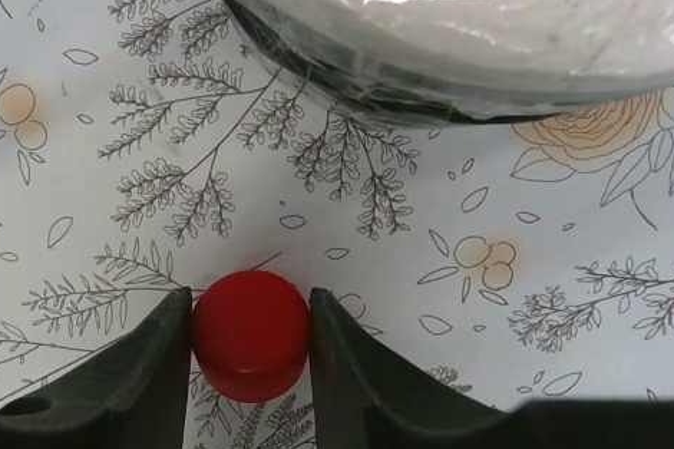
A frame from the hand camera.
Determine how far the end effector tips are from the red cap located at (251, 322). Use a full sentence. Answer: The gap from the gripper tips to the red cap located at (251, 322) is around 0.5 centimeters.
